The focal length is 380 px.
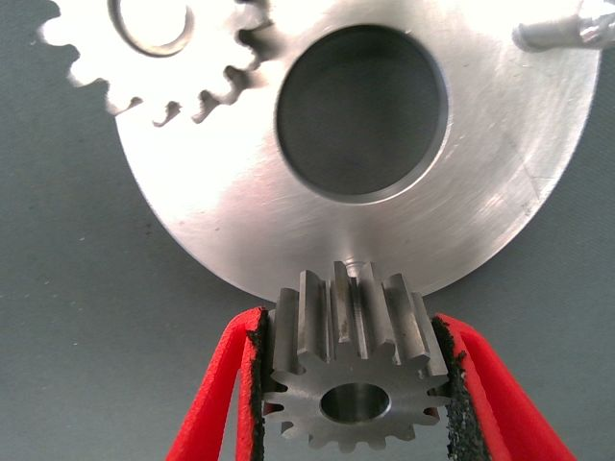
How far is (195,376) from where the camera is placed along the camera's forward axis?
15.6 cm

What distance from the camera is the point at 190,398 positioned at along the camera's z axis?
162 mm

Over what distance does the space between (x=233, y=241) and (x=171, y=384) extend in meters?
0.079

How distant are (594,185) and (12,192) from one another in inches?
7.52

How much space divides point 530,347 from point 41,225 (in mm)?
196

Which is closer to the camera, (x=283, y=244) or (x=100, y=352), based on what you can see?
(x=283, y=244)

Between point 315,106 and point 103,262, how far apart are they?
89mm

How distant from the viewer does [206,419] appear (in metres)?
0.065

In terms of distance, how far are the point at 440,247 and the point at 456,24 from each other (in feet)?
0.220

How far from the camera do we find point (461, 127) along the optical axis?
109mm

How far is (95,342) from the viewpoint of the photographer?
0.144 metres

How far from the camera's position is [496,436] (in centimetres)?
6.3

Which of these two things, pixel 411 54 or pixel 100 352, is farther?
pixel 100 352

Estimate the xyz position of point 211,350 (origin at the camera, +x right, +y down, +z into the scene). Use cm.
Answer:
(-4.1, 4.7, 15.0)

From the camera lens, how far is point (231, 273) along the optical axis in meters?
0.126

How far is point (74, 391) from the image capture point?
0.155 meters

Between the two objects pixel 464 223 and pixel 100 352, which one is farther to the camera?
pixel 100 352

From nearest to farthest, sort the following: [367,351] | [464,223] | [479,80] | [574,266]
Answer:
[367,351], [479,80], [464,223], [574,266]

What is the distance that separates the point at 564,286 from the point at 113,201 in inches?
6.69

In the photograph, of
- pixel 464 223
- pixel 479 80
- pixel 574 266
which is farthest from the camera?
pixel 574 266

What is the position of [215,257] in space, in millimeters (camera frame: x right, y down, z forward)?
(-32, 8, 123)

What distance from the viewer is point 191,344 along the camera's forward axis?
5.81 inches

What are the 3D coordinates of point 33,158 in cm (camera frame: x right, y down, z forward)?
(-8.4, -2.3, 11.0)
